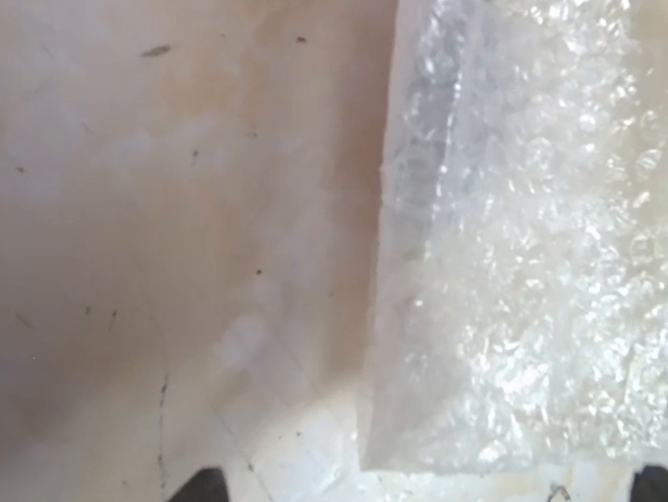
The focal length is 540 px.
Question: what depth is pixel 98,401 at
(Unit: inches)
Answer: 5.4in

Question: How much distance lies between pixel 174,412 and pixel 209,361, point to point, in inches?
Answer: 0.5in

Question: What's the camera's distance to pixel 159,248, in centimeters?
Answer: 13.7cm

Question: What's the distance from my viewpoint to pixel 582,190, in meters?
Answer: 0.124m

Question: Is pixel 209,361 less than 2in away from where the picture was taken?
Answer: nope

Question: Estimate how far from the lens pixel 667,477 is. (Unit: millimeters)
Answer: 84mm

